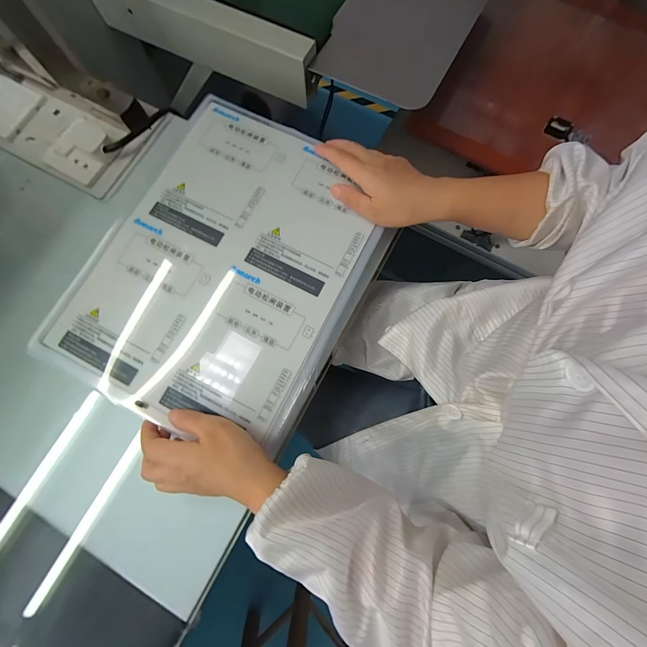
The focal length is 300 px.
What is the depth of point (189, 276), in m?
0.351
